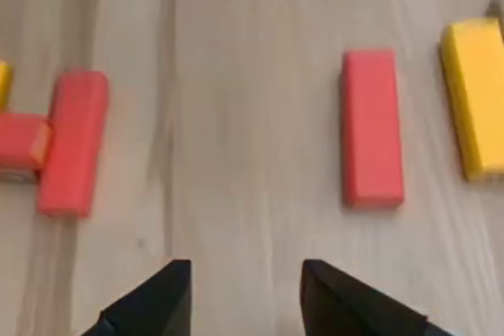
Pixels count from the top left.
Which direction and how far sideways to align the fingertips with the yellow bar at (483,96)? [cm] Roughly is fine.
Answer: Something like 11 cm to the right.
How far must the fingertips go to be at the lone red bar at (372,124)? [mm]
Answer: 135 mm from the fingertips.
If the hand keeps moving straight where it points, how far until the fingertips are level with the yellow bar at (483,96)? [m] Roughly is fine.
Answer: Approximately 0.12 m.
